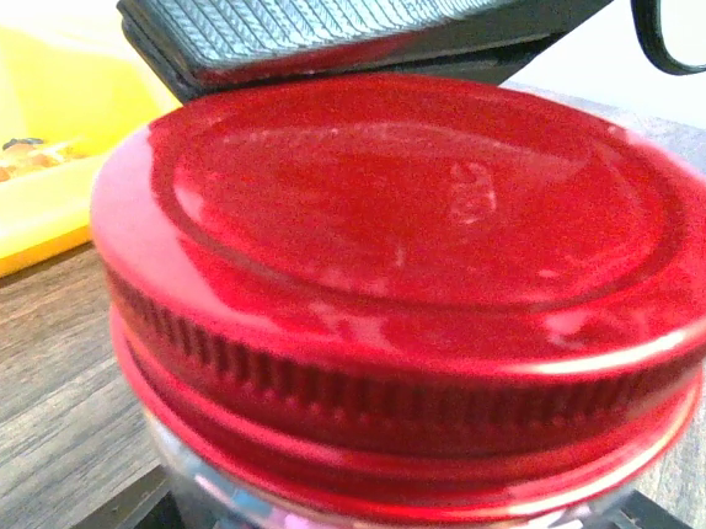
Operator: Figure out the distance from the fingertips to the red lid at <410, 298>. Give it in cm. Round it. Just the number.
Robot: 6
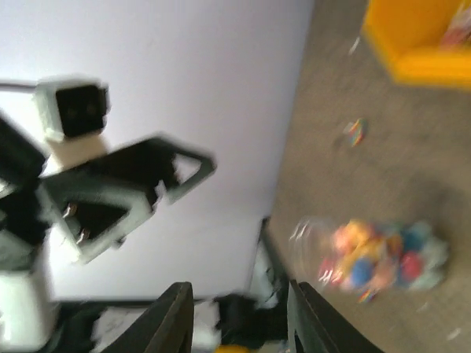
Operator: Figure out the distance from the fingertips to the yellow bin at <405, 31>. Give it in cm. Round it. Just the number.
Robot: 28
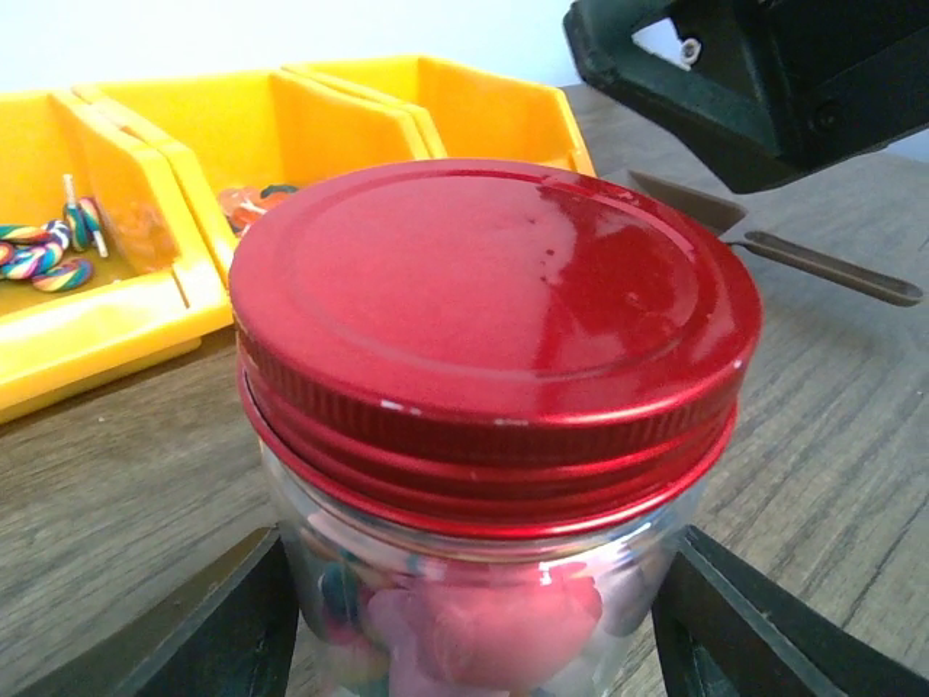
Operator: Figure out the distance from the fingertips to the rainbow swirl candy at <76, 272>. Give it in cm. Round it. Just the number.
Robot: 28
